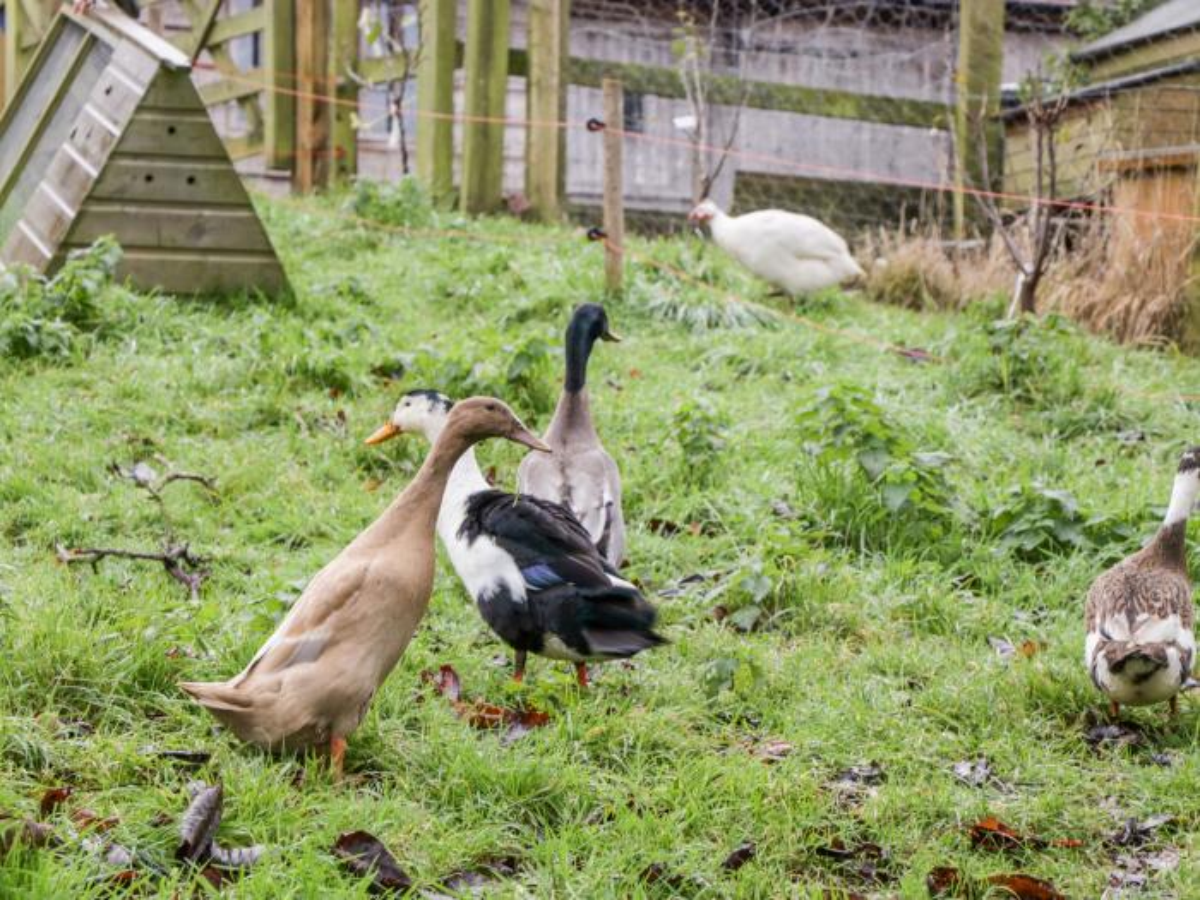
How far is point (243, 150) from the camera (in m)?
12.695
